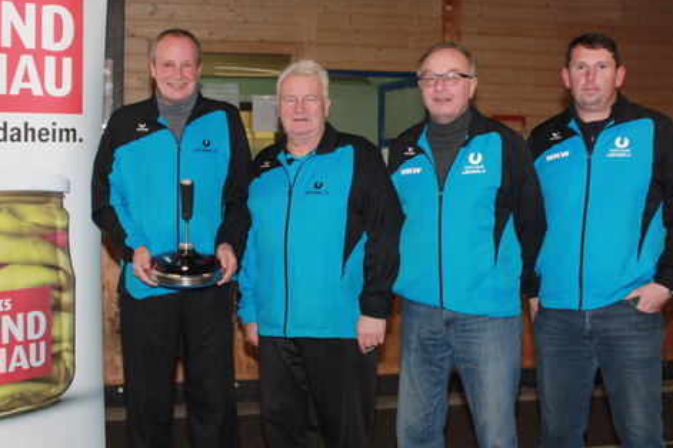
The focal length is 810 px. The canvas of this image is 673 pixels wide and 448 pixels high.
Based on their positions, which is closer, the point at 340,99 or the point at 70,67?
the point at 70,67

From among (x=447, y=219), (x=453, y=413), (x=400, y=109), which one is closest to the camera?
(x=447, y=219)

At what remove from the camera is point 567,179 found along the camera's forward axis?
8.72 ft

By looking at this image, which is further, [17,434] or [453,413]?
[453,413]

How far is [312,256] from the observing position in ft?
8.67

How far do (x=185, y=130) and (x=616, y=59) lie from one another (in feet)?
4.84

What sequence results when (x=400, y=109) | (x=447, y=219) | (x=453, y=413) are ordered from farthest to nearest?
(x=400, y=109) → (x=453, y=413) → (x=447, y=219)

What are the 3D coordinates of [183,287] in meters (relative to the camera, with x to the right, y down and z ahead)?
(-0.48, 0.20, 2.54)

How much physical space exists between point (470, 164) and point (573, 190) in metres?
0.36

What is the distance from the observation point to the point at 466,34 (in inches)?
291

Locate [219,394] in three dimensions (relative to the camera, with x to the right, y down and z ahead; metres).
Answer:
(-0.42, 0.62, 2.95)

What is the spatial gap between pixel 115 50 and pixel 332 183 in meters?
4.59

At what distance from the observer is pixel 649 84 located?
25.9 feet

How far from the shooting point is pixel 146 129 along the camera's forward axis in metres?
2.82

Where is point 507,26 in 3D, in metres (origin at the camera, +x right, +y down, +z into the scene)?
(1.59, -1.84, 7.50)

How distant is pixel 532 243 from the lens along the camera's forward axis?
267cm

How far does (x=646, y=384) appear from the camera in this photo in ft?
8.55

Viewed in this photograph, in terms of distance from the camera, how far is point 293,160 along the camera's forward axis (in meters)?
2.72

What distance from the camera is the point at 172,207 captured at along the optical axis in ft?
9.24

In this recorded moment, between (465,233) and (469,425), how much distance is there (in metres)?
2.19

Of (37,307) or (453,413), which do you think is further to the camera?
(453,413)

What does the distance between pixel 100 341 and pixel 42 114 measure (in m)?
0.82

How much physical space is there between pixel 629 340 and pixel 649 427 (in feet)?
0.92
